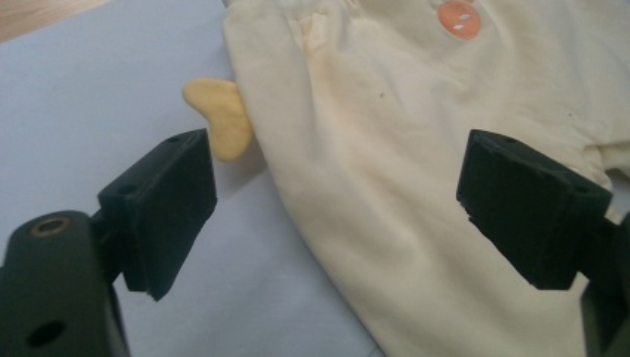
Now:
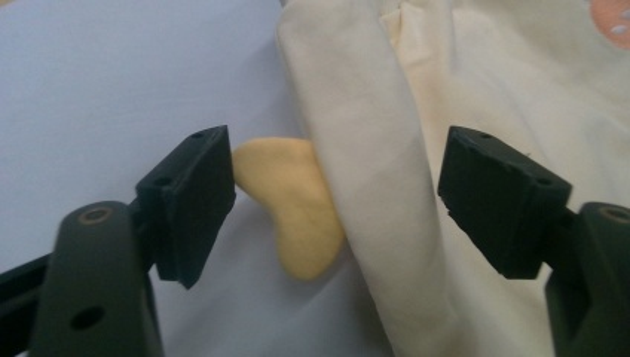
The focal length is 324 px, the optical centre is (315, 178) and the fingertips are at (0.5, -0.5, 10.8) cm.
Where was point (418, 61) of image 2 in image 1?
[318, 46]
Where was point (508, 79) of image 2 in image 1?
[386, 59]
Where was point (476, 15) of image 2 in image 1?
[368, 21]
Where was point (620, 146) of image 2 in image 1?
[458, 97]
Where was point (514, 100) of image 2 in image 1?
[387, 70]
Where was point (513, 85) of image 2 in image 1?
[389, 62]
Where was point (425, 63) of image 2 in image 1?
[323, 47]
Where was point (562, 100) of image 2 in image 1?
[422, 71]
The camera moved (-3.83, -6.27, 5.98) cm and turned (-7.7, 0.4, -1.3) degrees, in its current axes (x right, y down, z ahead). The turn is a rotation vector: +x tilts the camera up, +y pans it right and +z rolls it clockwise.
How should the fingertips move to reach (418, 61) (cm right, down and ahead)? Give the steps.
Same point in image 1: (318, 46)
Lens distortion: small
With the camera's turn undone = (318, 46) rotated by (7.7, -0.4, 1.3) degrees = (320, -8)
Disparity in x = 320 - 418 = -98 px
Pixels from centre = 320 - 315 = 5 px
Depth = (focal length × move right - pixels from centre × move ahead) / disparity = (324 × (-3.83) - 5 × 5.98) / (-98) = (-1240.92 - 29.9) / (-98) = -1270.82 / (-98) = 13.0 cm
Right of the camera = (x - centre x) × depth / focal length = (418 - 315) × 13.0 / 324 = 4.1 cm
Down from the camera = (y - centre y) × depth / focal length = (61 - 178) × 13.0 / 324 = -4.7 cm
From the fingertips = (right, down, depth) - fingertips = (4.1, -4.7, 13.0) - (0.5, -0.5, 10.8) = (3.6, -4.2, 2.2) cm
Would the fingertips close on that exact spot? no
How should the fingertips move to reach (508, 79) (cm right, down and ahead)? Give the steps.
Same point in image 1: (386, 59)
Lens distortion: small
With the camera's turn undone = (386, 59) rotated by (7.7, -0.4, 1.3) degrees = (391, 9)
Disparity in x = 391 - 508 = -117 px
Pixels from centre = 391 - 315 = 76 px
Depth = (focal length × move right - pixels from centre × move ahead) / disparity = (324 × (-3.83) - 76 × 5.98) / (-117) = (-1240.92 - 454.48) / (-117) = -1695.4 / (-117) = 14.5 cm
Right of the camera ≈ 8.8 cm
Down from the camera ≈ -4.5 cm
From the fingertips = (right, down, depth) - fingertips = (8.8, -4.5, 14.5) - (0.5, -0.5, 10.8) = (8.3, -4.0, 3.7) cm
Would the fingertips close on that exact spot? no
